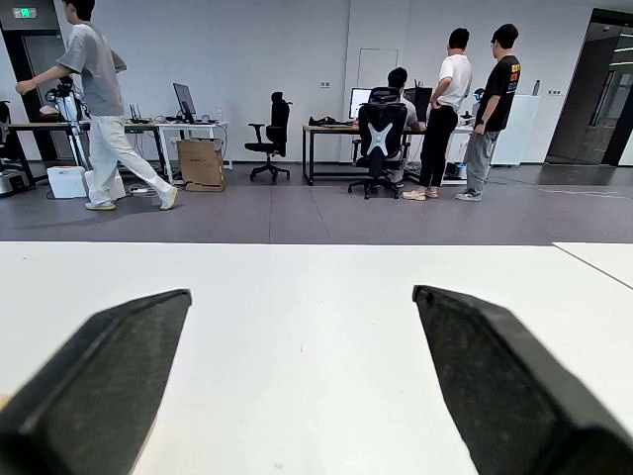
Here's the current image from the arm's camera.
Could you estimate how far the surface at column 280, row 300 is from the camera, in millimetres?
About 290 mm.
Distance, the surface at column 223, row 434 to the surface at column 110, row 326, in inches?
About 5.7 in apart.
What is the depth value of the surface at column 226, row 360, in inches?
Depth: 8.8 in.
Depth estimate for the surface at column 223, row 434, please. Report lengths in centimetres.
The depth is 17.6 cm.
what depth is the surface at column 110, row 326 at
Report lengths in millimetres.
It's 63 mm away.
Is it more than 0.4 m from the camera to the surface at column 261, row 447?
No.
